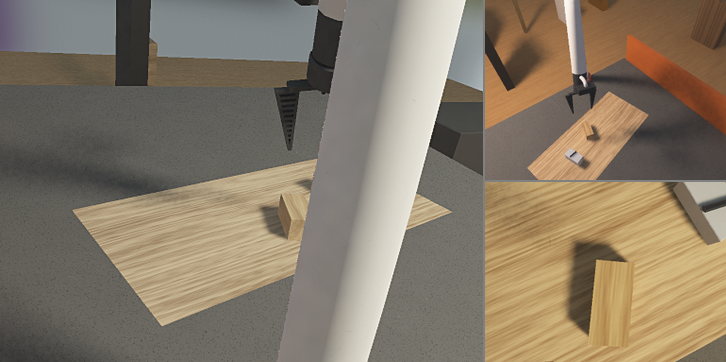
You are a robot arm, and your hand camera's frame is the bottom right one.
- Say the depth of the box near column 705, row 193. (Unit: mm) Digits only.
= 266
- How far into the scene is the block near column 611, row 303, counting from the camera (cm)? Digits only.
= 26.3
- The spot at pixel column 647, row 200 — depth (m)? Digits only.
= 0.299
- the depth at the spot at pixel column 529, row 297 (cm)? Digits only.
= 29.5
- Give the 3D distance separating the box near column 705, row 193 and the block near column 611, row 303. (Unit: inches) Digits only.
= 5.3
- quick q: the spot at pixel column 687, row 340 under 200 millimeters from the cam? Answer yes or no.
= No.
